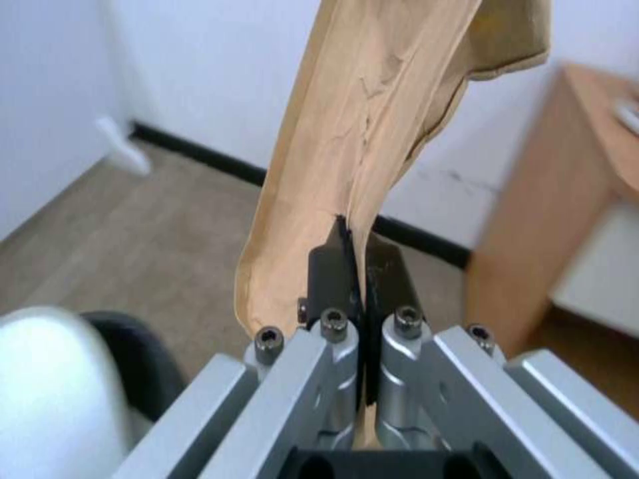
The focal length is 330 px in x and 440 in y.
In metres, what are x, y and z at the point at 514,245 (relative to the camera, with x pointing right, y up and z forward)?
(0.363, -0.010, 0.607)

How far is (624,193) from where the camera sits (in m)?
0.370

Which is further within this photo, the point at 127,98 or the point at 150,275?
the point at 127,98

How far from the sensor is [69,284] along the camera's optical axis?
73.3 centimetres

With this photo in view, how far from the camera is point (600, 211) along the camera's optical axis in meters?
0.397

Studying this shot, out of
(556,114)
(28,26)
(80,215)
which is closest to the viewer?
(556,114)

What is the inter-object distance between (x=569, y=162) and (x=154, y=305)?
81.2 cm

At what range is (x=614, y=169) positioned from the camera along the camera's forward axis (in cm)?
39.1

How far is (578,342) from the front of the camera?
72.2 centimetres

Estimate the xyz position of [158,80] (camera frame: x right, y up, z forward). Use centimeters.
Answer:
(-47.2, 34.6, 94.2)

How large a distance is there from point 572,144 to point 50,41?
109.0cm

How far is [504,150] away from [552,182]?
0.692 feet

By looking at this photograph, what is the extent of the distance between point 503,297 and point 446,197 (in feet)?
0.908

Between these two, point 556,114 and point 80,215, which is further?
point 80,215

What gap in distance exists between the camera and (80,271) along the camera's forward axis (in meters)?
0.758

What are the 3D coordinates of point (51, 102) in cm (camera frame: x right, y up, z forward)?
(-66.6, 25.4, 80.2)

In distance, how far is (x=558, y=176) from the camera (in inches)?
20.13

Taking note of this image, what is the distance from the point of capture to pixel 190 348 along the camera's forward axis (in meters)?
0.681

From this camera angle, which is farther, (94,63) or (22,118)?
(94,63)

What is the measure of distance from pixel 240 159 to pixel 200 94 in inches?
6.88

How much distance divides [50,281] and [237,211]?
446 millimetres

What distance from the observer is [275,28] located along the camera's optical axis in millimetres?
750

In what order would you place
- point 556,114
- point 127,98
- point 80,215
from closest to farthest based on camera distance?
1. point 556,114
2. point 80,215
3. point 127,98
